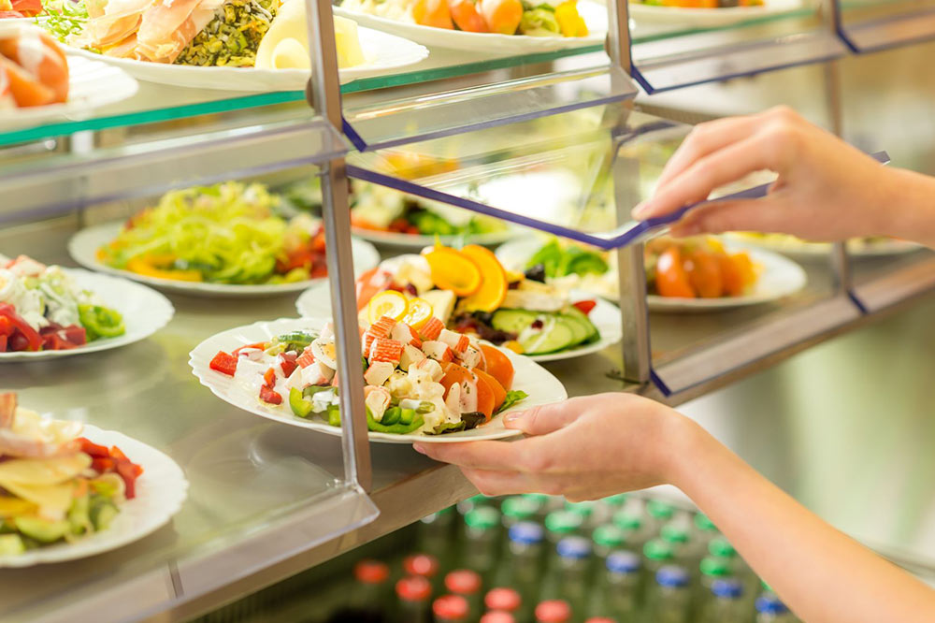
> Judging from the image, how far is the point at (325, 153) from the plate of salad @ (394, 378)? Say it as you would aloud.
One hundred fifty-four millimetres.
> What's the distance to the plate of salad @ (394, 378) from the camera position? Say it as you would aloud.
Nine hundred sixteen millimetres.
> Can you tell if the point at (134, 255) is closer to the camera than the point at (213, 143)?
No.
> how much behind the point at (325, 153) is the point at (570, 371)
Say it as you would aloud.
Two hundred fifty-eight millimetres.
> how far between the point at (570, 371) and the point at (134, 255)
Say it as you would aloud.
Three hundred eighty-four millimetres.
